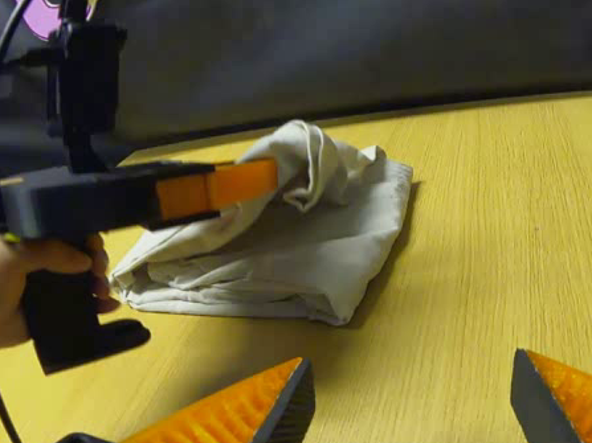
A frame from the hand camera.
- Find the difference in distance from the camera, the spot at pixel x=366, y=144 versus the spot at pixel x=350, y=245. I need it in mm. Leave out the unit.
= 232
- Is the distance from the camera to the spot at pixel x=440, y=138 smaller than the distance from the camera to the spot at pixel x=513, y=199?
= no
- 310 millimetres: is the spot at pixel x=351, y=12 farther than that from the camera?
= yes
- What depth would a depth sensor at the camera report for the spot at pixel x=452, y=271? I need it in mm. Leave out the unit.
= 336
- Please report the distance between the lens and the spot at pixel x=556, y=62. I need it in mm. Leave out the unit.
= 472
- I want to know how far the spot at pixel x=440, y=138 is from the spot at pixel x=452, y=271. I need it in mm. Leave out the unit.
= 275
